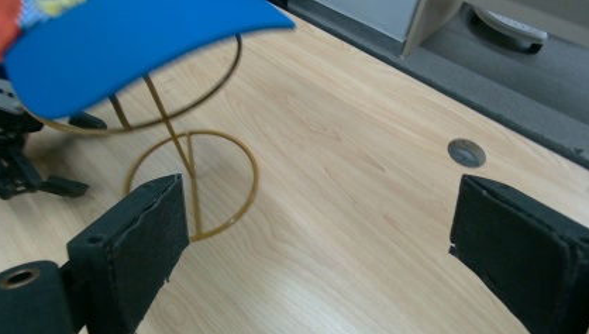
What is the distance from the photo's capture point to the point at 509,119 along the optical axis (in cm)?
129.3

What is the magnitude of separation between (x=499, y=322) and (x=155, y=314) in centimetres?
32.2

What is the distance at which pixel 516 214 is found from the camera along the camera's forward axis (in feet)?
0.228

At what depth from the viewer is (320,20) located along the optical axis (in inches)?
66.87

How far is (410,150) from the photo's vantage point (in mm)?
406

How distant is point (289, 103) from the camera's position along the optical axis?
1.484 feet

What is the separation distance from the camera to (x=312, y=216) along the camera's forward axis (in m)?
0.345

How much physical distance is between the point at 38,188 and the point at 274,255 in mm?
257

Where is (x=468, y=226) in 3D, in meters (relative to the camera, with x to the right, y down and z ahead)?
(0.049, 0.017, 0.085)

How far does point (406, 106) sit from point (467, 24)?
1.669 metres

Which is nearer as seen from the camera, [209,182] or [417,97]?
[209,182]

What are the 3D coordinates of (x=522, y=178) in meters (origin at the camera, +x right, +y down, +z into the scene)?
(0.286, 0.014, 0.383)

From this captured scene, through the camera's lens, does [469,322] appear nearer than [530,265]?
No

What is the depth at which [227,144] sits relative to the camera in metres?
0.403

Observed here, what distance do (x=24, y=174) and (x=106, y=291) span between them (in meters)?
0.348

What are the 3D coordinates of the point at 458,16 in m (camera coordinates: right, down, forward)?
(0.957, -0.879, 1.779)

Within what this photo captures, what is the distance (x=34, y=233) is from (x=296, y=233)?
28.2cm

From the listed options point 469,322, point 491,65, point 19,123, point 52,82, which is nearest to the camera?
point 52,82

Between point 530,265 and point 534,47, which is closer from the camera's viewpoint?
point 530,265

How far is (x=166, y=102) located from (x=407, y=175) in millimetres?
351

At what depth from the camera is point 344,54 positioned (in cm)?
52.9

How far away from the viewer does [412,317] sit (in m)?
0.286

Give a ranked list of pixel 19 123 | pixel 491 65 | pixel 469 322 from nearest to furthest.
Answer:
pixel 469 322 < pixel 19 123 < pixel 491 65
